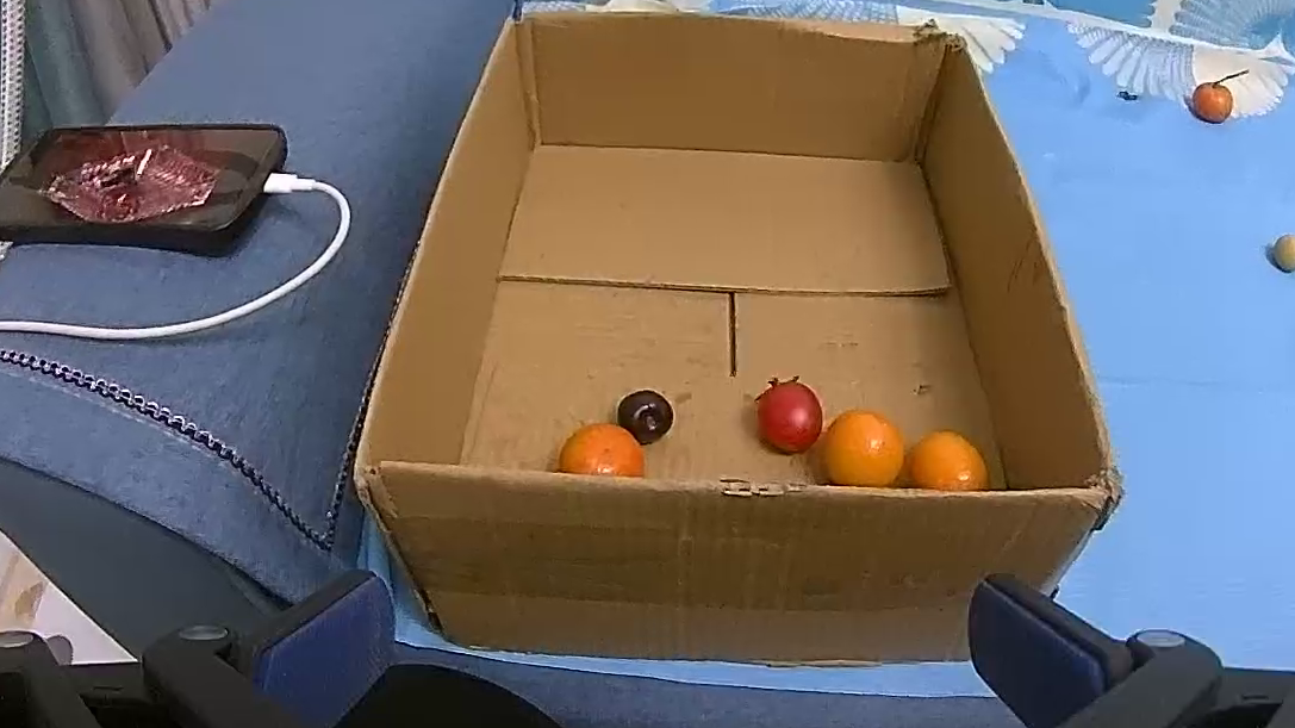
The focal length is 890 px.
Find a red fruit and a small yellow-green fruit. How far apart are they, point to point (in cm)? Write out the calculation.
Red fruit: pixel (789, 414), depth ≈ 41.5 cm
Small yellow-green fruit: pixel (1289, 253), depth ≈ 55.0 cm
Offset in the image plane ≈ 41.8 cm
Depth offset = 55.0 − 41.5 = 13.5 cm
Straight-line distance = √(offset in the image plane² + depth offset²) = √(41.8² + 13.5²) = 43.9 cm
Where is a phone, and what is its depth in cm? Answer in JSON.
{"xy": [134, 187], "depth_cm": 34.0}
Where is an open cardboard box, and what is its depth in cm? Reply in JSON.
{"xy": [425, 334], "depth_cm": 37.6}
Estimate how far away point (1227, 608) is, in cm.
39.2
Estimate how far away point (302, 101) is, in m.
0.423
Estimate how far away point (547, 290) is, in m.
0.499
